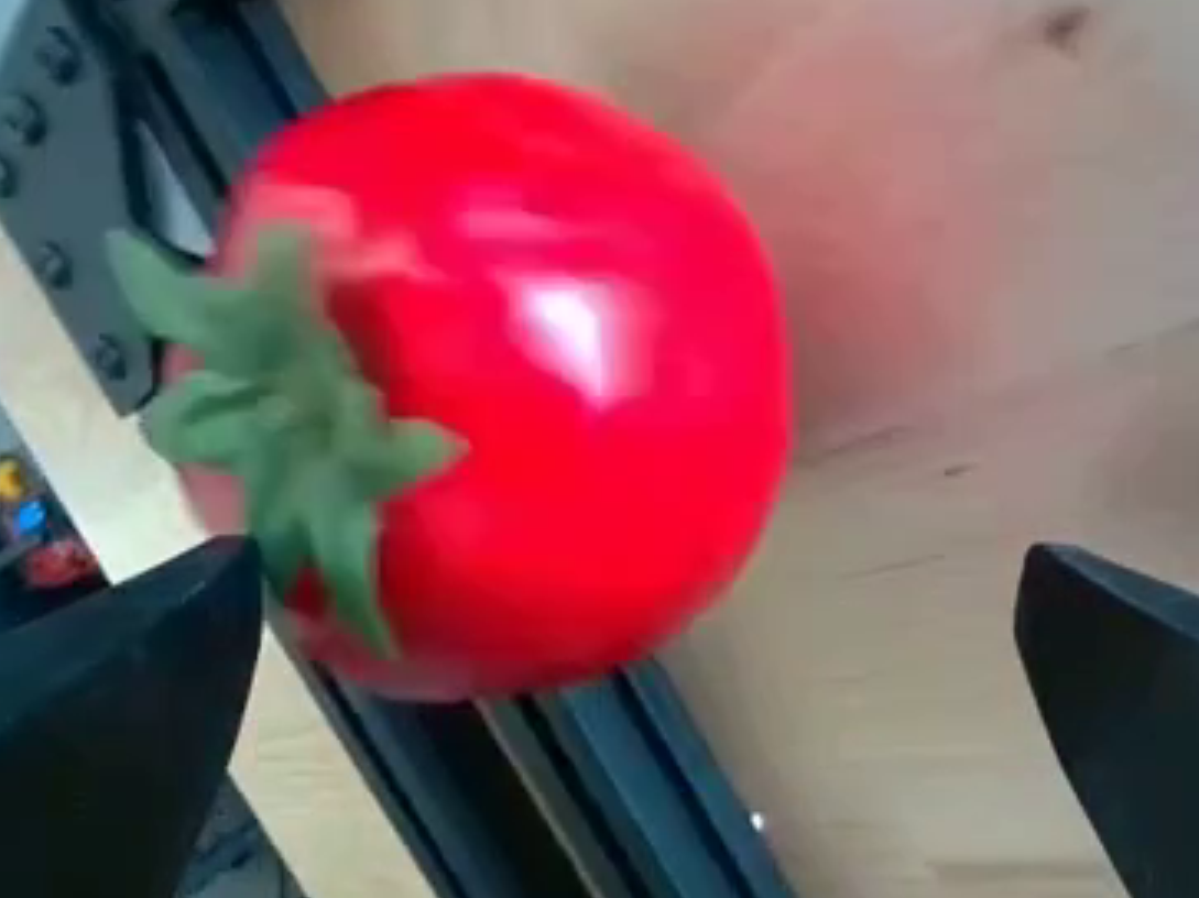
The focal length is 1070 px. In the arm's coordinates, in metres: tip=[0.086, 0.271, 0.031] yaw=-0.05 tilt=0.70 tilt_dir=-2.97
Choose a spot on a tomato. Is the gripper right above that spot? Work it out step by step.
Tomato: pixel (497, 378)
Where the gripper would land: (630, 606)
Gap right in the image ≈ -0.008 m
Gap up in the image ≈ 0.028 m
Image right, in the arm's axes = (cos(yaw), sin(yaw)) = (cos(-0.05), sin(-0.05)) = (0.999, -0.050)
Image up, in the arm's axes = (-sin(yaw), cos(yaw)) = (0.050, 0.999)
Move = gap right × image right + gap up × image up = -0.008 × (0.999, -0.050) + 0.028 × (0.050, 0.999) = (-0.007, 0.028) m
New position = tip + move = (0.086, 0.271) + (-0.007, 0.028) = (0.079, 0.299) m
Length of the move = √((-0.007)² + 0.028²) = 0.029 m
Lined up (within 0.02 m)? 0.029 ≥ 0.02, so no
